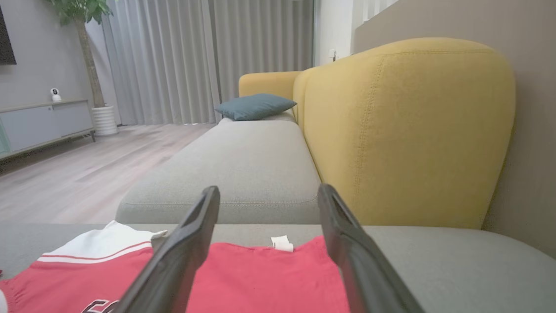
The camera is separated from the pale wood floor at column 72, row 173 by 5.8 ft.
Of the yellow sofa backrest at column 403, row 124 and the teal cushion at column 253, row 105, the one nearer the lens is the yellow sofa backrest.
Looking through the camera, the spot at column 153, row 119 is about 12.4 ft away.
